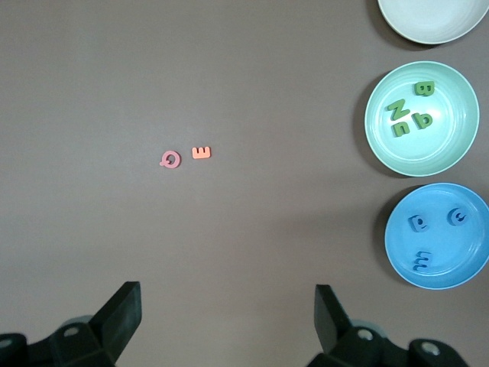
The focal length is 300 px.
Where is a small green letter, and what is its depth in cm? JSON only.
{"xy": [423, 88], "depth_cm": 52.3}
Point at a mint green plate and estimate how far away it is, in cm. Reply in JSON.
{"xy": [422, 114], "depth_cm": 53.2}
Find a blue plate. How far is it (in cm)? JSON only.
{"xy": [437, 241], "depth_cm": 55.1}
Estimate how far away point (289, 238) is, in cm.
56.5
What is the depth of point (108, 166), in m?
0.557
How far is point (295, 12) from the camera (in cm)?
52.3
